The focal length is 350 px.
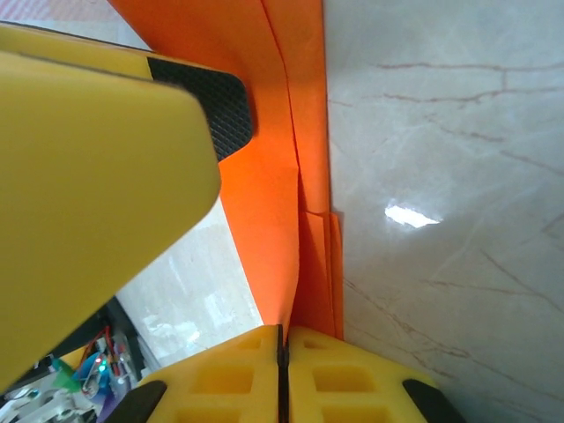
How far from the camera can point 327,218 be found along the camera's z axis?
0.232 ft

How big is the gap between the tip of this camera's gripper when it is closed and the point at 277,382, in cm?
3.1

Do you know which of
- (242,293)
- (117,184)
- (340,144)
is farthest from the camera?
(242,293)

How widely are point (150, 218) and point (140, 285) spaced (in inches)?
8.60

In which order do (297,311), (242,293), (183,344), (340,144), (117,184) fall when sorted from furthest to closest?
(183,344) → (242,293) → (297,311) → (340,144) → (117,184)

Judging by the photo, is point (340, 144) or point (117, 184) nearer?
point (117, 184)

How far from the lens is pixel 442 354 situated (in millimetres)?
59

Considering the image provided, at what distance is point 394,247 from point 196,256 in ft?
0.31

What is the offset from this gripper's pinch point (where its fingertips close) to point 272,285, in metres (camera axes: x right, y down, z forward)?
(-0.003, -0.015, 0.002)

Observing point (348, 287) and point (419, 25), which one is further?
point (348, 287)

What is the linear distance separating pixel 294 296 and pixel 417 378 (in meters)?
0.03

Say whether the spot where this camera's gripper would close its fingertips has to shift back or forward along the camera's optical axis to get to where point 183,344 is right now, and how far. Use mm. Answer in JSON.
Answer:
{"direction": "forward", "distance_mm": 101}

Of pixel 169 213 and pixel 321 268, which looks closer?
pixel 169 213

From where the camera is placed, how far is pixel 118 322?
0.33m

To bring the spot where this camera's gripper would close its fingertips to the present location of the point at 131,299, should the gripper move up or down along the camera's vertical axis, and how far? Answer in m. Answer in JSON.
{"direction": "down", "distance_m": 0.036}

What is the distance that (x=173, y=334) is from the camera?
0.681 feet

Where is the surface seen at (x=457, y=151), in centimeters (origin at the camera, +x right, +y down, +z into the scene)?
(2.5, -0.8, 4.7)

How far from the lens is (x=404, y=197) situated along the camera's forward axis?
0.06m

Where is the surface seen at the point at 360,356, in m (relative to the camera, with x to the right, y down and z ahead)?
(0.017, 0.029, 0.071)

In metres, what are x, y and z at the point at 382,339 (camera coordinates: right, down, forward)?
(0.021, 0.026, 0.070)

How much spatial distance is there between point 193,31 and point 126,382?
44.2 centimetres

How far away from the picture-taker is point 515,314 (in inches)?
1.88

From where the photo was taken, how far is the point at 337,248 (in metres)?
0.07

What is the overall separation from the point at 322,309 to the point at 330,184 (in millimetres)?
30

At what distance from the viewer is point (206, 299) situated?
0.14 meters

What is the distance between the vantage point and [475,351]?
5.4 centimetres

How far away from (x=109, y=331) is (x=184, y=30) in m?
0.38
